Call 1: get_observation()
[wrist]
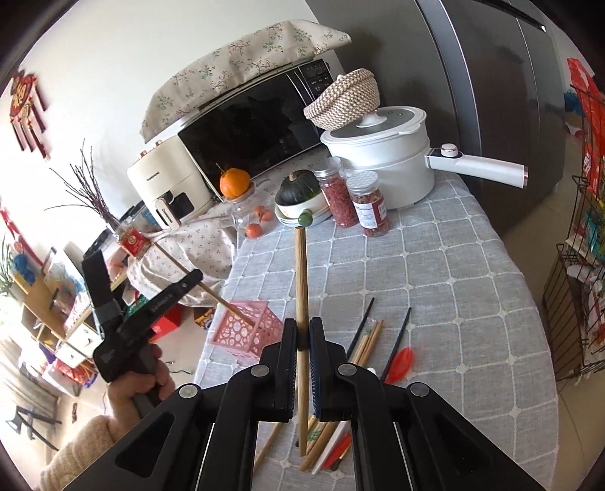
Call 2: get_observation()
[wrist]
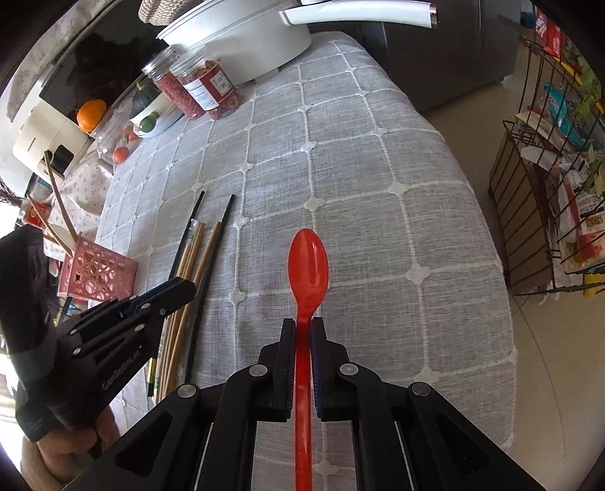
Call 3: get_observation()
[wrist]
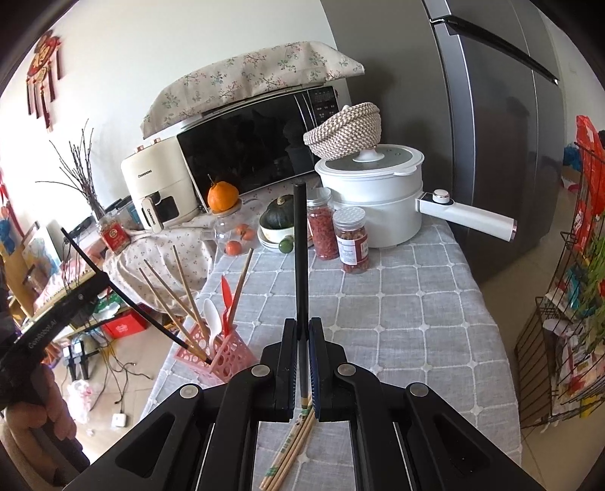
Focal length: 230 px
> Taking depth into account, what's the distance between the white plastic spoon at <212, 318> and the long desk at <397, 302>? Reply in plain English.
Roughly 29.3 centimetres.
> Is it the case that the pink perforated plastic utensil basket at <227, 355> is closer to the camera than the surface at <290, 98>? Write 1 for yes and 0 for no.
1
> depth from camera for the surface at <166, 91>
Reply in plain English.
The surface at <166, 91> sits about 38.5 centimetres away.
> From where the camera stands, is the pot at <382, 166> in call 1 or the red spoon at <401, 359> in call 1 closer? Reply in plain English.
The red spoon is nearer.
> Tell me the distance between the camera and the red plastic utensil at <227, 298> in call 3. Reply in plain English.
Looks like 25.8 centimetres.
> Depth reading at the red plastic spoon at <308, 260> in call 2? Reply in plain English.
It's 12.7 centimetres away.
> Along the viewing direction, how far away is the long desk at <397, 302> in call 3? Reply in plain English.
It's 37.1 centimetres away.
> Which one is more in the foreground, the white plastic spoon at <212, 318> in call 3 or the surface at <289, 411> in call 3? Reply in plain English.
The surface at <289, 411> in call 3 is closer.
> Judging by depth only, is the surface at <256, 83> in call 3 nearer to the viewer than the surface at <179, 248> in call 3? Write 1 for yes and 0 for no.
1
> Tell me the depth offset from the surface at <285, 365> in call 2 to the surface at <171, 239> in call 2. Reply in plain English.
The gap is 16.3 centimetres.
